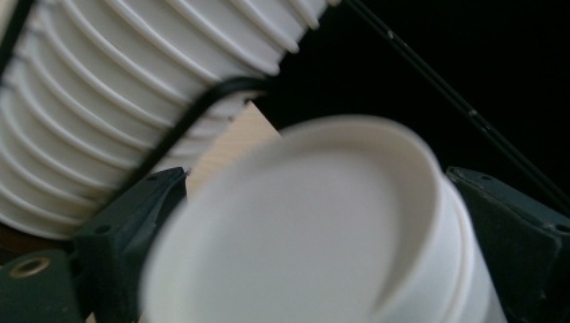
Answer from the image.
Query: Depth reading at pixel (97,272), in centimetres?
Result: 6.6 cm
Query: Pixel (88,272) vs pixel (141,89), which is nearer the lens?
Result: pixel (88,272)
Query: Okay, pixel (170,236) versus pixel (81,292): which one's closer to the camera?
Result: pixel (81,292)
